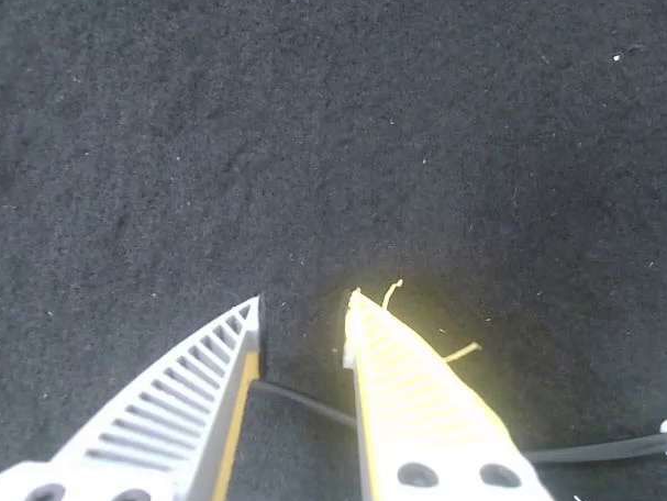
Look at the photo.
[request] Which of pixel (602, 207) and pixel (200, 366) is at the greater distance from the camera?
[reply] pixel (602, 207)
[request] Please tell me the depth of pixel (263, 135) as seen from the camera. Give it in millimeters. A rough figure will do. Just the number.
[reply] 177
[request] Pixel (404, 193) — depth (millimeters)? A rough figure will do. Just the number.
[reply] 174
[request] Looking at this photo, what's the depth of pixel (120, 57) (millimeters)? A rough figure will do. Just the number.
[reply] 184
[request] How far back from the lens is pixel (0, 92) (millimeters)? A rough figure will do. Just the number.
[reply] 178
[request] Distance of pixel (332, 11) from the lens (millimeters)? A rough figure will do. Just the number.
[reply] 194
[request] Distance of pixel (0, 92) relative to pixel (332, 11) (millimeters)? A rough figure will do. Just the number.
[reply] 127
